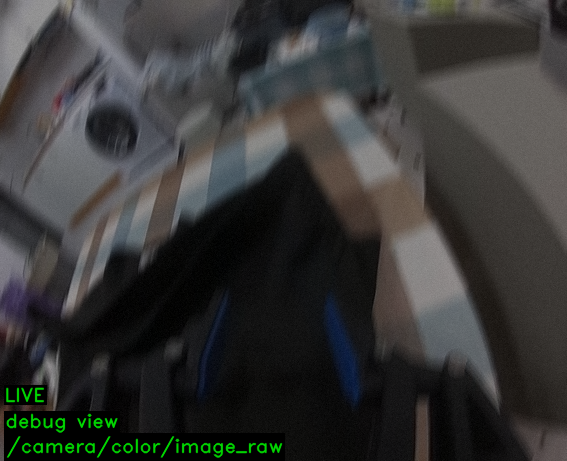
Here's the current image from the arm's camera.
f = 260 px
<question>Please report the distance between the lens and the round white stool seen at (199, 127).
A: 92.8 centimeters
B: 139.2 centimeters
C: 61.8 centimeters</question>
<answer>B</answer>
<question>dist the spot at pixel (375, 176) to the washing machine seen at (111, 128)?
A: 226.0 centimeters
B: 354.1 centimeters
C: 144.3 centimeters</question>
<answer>A</answer>
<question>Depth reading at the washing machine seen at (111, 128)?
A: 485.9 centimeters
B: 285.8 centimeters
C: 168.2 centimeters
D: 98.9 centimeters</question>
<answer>C</answer>
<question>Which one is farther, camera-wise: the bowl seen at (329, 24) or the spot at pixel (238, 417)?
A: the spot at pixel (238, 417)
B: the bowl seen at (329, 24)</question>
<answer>B</answer>
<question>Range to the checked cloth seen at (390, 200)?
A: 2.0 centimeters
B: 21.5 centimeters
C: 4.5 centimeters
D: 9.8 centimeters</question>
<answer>B</answer>
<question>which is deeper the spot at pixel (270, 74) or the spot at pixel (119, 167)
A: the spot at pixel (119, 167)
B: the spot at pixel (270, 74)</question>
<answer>A</answer>
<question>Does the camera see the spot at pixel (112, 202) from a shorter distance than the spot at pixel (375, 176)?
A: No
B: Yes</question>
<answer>A</answer>
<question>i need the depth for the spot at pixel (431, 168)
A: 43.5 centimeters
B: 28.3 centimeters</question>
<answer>B</answer>
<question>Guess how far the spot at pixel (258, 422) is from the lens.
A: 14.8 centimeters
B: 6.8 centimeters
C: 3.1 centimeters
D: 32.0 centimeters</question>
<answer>A</answer>
